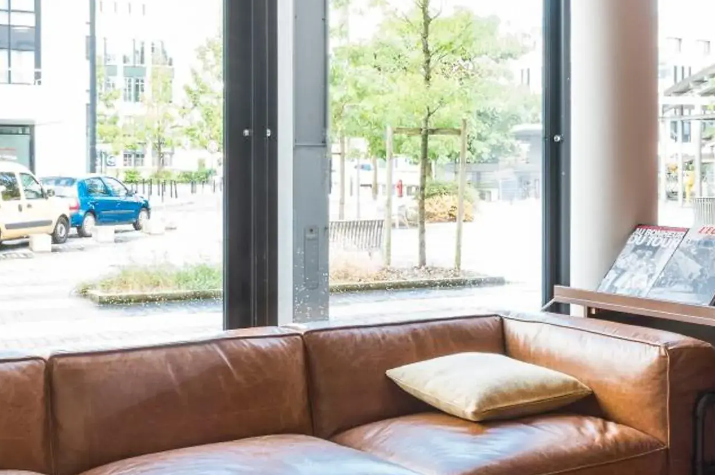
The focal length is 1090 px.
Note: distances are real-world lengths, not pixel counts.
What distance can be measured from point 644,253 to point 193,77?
2.05 meters

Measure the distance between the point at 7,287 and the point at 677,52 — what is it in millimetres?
3675

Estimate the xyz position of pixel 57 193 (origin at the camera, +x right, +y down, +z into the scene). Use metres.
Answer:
(-1.17, -0.18, 4.34)

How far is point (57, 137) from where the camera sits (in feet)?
14.2

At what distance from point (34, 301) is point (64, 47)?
3.31 feet

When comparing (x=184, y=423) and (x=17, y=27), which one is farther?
(x=17, y=27)

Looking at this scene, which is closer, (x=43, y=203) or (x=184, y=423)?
(x=184, y=423)

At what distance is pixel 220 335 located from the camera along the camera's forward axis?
143 inches

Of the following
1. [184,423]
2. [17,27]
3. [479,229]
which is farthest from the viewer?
[479,229]

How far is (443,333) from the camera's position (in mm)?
3995

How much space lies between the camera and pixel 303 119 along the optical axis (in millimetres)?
4810

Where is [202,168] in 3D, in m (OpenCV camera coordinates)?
(-0.64, -0.29, 4.59)

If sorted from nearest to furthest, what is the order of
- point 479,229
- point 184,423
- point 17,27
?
1. point 184,423
2. point 17,27
3. point 479,229

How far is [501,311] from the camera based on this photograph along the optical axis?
425cm

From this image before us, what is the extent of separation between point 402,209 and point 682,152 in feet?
5.77

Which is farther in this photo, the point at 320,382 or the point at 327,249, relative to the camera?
the point at 327,249

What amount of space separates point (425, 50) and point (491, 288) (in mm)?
1227

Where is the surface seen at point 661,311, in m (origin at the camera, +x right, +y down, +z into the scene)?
(1.12, 0.27, 3.96)

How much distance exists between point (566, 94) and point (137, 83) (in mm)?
2159

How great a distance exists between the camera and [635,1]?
4881 mm

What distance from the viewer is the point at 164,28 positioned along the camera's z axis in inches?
177

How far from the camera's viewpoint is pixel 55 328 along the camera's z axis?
4.42 m

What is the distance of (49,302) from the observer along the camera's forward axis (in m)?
4.41
